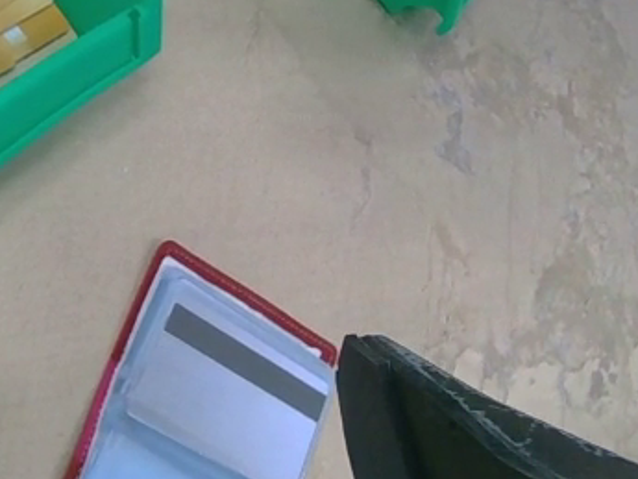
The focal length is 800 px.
1. If I'm looking through this camera, how far away is the spot at column 95, row 148, in inches? Number only.
13.1
2. If I'm looking through this camera, how far away is the spot at column 141, row 376, in inches? Number only.
12.1
3. If I'm looking through this camera, how far away is the spot at column 73, row 174, in inches? Number only.
12.7
4. If I'm looking through this camera, how far away is the spot at column 252, row 154, in inches? Number only.
15.5
5. If I'm looking through this camera, how far away is the spot at column 531, row 80, in inches? Number only.
23.0
